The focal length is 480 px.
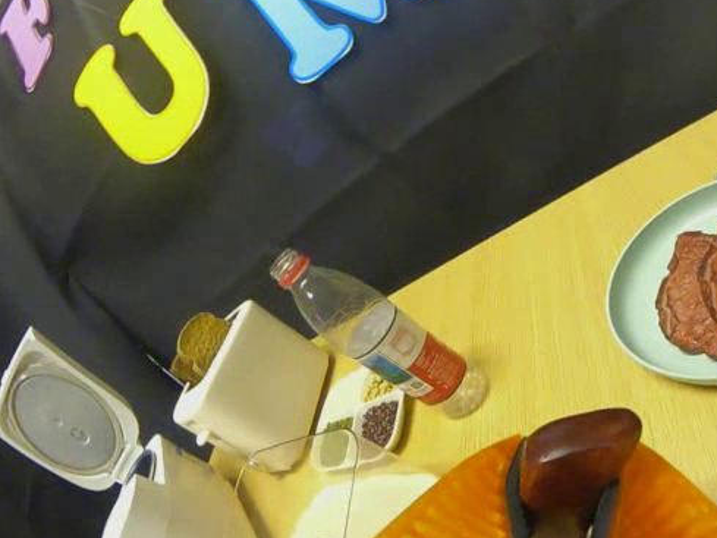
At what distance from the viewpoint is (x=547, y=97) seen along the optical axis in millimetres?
553

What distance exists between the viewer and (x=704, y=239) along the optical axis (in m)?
0.28

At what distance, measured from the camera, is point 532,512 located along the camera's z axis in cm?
9.8

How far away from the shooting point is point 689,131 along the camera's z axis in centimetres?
42.5

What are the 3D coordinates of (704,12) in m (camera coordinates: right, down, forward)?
(0.391, -0.370, 0.385)

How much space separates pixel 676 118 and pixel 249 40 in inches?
25.61

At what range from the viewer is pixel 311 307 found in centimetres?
38.1

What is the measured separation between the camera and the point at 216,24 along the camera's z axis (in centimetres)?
65.6

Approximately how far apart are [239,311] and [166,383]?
0.66 meters

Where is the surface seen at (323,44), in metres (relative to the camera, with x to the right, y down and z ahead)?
(-0.079, -0.356, 0.625)

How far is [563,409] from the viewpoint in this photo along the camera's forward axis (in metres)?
0.32

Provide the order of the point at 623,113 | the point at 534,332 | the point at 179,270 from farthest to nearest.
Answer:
the point at 179,270 → the point at 623,113 → the point at 534,332

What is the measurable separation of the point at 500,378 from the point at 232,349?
35.2 cm

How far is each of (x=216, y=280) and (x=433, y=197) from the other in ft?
1.67

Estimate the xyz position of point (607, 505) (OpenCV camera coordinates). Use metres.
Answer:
(0.050, 0.064, 0.086)

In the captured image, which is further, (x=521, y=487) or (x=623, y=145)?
(x=623, y=145)

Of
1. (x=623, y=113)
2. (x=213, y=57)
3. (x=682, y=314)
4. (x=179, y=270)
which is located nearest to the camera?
(x=682, y=314)

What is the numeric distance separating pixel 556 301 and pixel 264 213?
0.56 metres

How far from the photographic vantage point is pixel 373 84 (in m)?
0.64

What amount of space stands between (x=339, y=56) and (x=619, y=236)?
483 mm

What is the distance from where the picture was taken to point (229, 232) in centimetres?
88.0

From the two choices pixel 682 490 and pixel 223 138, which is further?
pixel 223 138
